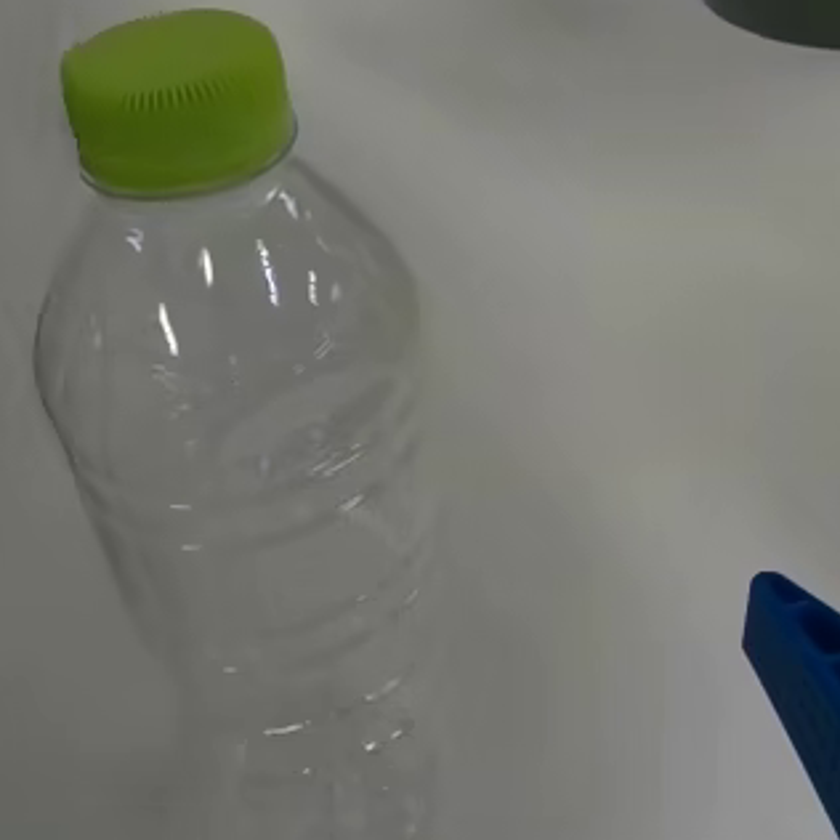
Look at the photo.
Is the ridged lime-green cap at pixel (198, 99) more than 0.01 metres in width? Yes
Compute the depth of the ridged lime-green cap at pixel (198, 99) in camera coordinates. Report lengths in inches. About 5.3 inches
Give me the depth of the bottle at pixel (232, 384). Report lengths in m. About 0.149 metres
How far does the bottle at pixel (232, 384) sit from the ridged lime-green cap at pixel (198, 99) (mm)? About 40 millimetres
